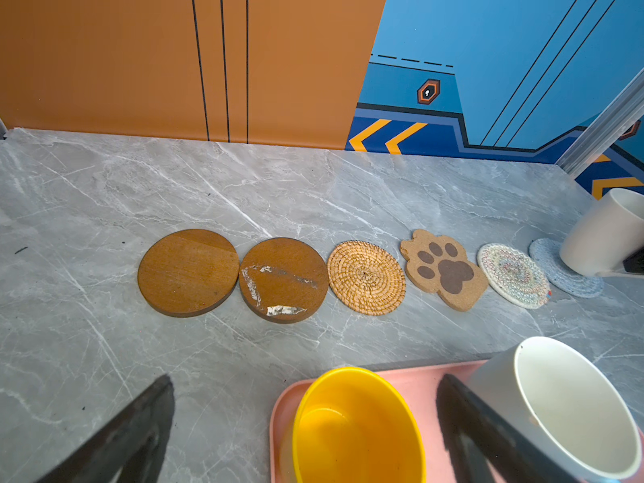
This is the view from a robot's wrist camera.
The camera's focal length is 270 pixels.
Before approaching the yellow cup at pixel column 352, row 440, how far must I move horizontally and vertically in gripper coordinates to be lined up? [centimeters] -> 4.2 cm right / 16.5 cm down.
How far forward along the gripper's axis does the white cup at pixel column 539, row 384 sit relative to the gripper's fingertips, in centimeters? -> 9.3 cm.
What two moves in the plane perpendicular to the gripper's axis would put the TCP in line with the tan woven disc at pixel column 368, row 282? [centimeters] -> 8.4 cm right / 11.9 cm down.
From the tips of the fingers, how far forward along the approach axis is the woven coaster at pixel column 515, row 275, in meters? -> 0.267 m.
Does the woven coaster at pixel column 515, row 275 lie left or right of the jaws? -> Right.
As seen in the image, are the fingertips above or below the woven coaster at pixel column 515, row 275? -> Below.
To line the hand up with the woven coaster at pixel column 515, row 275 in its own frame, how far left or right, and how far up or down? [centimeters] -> 31.3 cm right / 13.9 cm down.
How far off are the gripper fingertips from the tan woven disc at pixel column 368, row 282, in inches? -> 10.6 in.
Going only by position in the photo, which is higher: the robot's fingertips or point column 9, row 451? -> The robot's fingertips.
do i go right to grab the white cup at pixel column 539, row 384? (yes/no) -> Yes.
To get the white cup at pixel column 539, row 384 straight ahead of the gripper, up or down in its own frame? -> Down.
